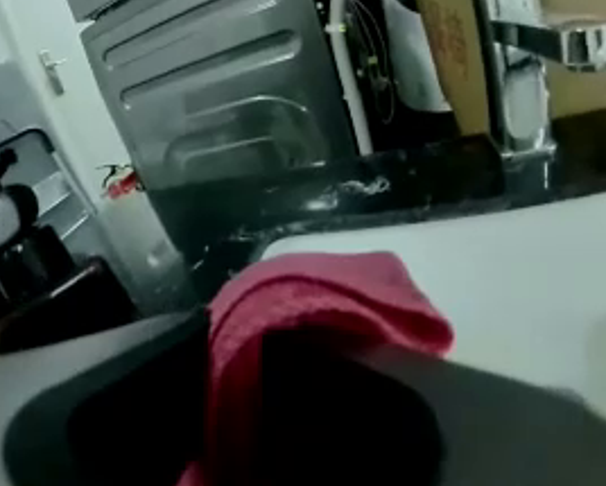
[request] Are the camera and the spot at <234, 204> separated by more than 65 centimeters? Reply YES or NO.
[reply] NO
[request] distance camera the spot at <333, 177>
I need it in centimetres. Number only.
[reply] 32
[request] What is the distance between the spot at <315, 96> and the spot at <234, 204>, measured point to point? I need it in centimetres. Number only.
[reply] 31
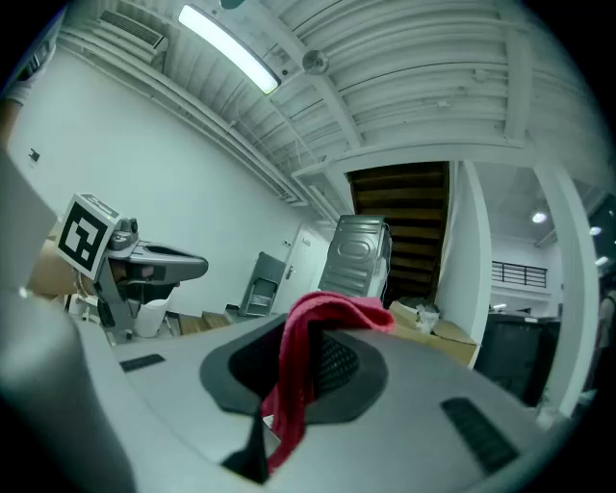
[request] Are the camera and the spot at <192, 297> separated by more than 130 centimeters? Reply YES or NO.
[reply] YES
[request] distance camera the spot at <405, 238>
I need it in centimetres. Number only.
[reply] 194
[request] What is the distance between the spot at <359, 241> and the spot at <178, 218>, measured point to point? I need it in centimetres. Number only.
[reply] 222
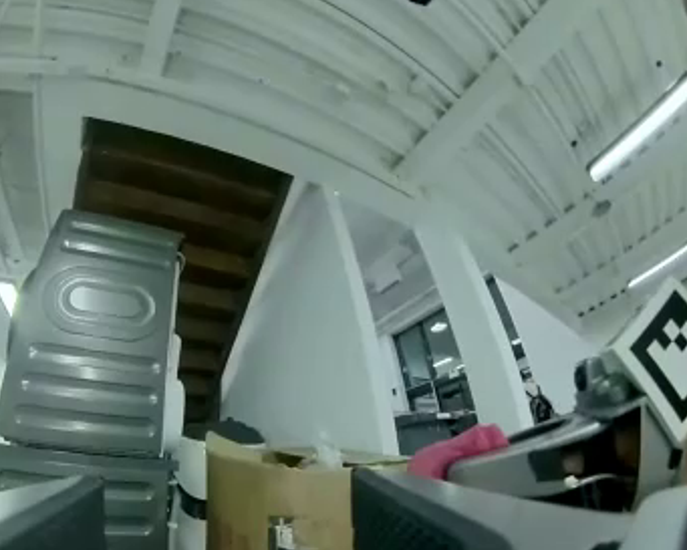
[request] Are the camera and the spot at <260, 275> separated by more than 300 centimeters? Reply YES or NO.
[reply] NO
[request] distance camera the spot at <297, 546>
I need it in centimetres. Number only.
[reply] 51
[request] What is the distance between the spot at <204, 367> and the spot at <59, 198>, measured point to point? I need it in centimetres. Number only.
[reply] 164
